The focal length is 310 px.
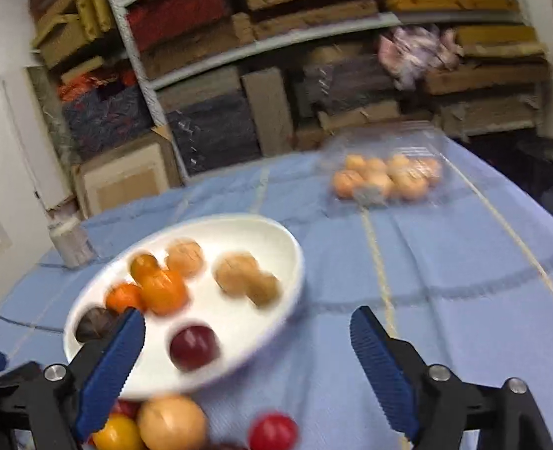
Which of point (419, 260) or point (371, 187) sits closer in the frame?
point (419, 260)

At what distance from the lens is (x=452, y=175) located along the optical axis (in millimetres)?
385

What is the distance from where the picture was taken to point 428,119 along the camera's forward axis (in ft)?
3.837

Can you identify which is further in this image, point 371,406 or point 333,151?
point 333,151

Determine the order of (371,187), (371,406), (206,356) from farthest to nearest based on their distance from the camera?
(371,187)
(206,356)
(371,406)

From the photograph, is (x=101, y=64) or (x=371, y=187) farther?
(x=101, y=64)

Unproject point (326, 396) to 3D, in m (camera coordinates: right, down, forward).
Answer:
(0.036, 0.115, 0.181)

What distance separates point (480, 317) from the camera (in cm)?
19.0

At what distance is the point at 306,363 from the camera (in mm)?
210

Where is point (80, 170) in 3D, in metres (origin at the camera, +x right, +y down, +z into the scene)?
(-1.056, -0.304, 1.387)

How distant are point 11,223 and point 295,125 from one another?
57.23 inches

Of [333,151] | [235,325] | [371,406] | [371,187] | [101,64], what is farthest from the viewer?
[101,64]

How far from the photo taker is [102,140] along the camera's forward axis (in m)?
1.430

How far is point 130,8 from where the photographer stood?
1.047 metres

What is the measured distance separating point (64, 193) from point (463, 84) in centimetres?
200.8

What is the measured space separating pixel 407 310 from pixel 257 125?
1.230 metres

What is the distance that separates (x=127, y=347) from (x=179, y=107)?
1.398 m

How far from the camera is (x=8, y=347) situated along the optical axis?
0.286 meters

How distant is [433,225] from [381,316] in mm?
141

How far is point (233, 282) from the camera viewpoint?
274mm

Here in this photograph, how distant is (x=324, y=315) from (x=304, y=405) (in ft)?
0.273

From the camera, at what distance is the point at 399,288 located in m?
0.248

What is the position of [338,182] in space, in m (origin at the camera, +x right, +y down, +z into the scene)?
(0.086, -0.059, 0.414)
